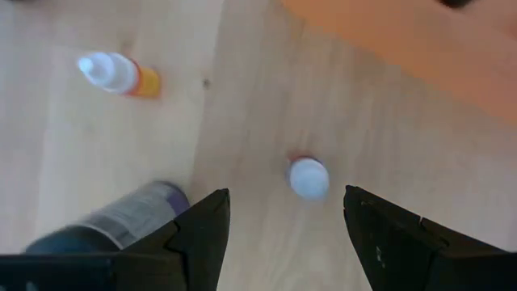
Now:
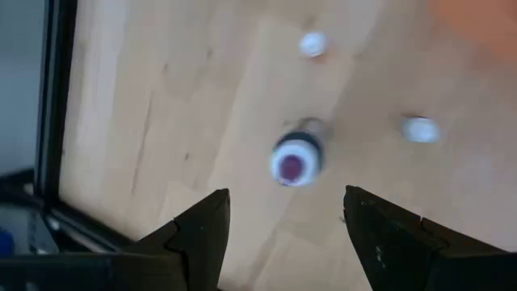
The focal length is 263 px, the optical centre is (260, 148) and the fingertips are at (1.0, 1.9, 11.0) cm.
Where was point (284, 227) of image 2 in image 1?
out of view
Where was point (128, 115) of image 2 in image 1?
out of view
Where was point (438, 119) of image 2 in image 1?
[329, 162]
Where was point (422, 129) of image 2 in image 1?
[314, 176]
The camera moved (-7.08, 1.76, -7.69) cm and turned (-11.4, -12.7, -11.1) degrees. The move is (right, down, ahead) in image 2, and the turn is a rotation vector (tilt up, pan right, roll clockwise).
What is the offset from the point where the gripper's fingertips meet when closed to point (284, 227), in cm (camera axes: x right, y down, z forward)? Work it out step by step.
Match in image 1: out of view, so can't triangulate
Depth by eye ≈ 29.0 cm
Right of the camera = (x − centre x) × depth ÷ focal length = (284 − 260) × 29.0 ÷ 263 = 2.6 cm
Down from the camera = (y − centre y) × depth ÷ focal length = (227 − 148) × 29.0 ÷ 263 = 8.7 cm
Offset = (right, down, depth) − fingertips = (2.6, 8.7, 29.0) − (1.0, 1.9, 11.0) = (1.6, 6.8, 18.0) cm
Between the fingers? no
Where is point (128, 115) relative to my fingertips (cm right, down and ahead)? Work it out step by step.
Match in image 1: out of view, so can't triangulate
Depth by eye ≈ 31.2 cm
Right of the camera ≈ -15.8 cm
Down from the camera ≈ -3.8 cm
Offset = (right, down, depth) − fingertips = (-15.8, -3.8, 31.2) − (1.0, 1.9, 11.0) = (-16.8, -5.7, 20.2) cm
Between the fingers? no
